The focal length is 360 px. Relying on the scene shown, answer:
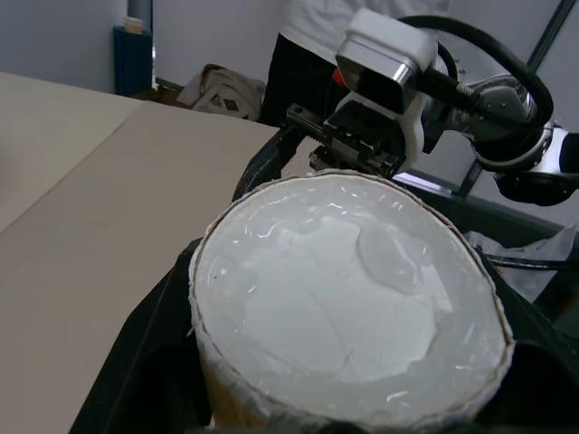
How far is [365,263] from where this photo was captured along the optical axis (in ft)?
0.22

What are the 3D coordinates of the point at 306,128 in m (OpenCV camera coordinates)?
(0.010, -0.054, 0.215)

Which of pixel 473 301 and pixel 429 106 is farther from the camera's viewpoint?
pixel 429 106

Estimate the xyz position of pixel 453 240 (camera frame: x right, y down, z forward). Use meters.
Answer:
(0.032, 0.004, 0.069)

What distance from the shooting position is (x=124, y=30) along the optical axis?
1139 mm

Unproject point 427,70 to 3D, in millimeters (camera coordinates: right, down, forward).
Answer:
(63, -68, 162)

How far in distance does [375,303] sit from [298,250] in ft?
0.06

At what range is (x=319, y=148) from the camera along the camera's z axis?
225 mm

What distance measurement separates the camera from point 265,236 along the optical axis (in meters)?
0.07

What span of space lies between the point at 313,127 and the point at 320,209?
149mm

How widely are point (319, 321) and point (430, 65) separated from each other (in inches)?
5.87

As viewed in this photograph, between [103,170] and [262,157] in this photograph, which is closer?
[262,157]

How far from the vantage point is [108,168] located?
0.45 m

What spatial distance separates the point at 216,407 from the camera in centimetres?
6.3

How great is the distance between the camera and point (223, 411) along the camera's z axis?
0.203ft

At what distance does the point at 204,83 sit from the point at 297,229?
1.25 metres

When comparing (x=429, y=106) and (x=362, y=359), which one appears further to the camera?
(x=429, y=106)

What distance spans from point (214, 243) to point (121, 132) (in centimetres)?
54.9

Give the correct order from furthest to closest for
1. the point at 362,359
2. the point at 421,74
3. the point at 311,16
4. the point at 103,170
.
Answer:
the point at 311,16 > the point at 103,170 > the point at 421,74 > the point at 362,359

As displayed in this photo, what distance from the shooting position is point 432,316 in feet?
0.20

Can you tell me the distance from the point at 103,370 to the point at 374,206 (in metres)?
0.06

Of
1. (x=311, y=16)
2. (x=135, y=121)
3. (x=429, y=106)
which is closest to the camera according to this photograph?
(x=429, y=106)

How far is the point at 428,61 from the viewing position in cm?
16.0
